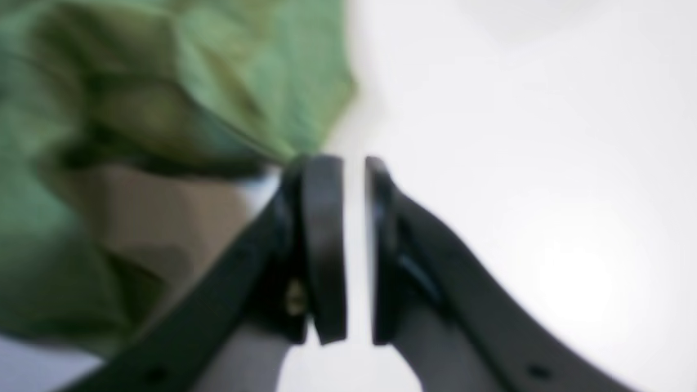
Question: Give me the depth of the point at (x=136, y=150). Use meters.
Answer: It's roughly 0.190m from the lens.

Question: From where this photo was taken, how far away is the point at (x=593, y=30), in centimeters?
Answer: Around 18.8cm.

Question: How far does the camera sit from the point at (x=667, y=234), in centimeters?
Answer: 18.4cm, roughly.

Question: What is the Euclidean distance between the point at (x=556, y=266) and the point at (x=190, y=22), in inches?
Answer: Close to 7.1in.

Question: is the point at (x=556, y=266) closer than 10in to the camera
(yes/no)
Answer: yes

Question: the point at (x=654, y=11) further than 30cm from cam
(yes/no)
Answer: no

